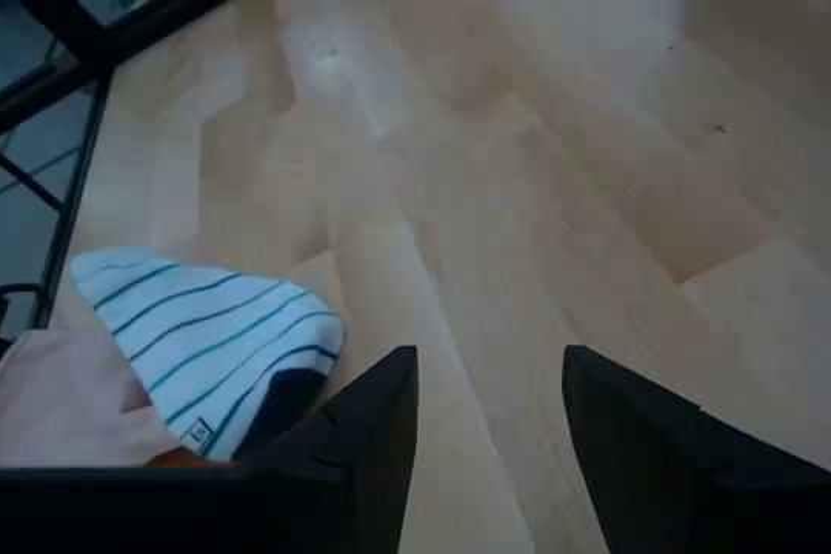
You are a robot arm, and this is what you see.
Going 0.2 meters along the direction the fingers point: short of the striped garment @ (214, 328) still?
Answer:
no
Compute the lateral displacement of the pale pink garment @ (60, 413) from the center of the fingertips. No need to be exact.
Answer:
22 centimeters left
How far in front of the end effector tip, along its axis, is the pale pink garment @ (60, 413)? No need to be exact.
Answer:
13 centimeters
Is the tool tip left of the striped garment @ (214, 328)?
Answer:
no
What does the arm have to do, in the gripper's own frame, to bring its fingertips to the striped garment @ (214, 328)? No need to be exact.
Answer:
12 centimeters left, 4 centimeters down, 11 centimeters forward
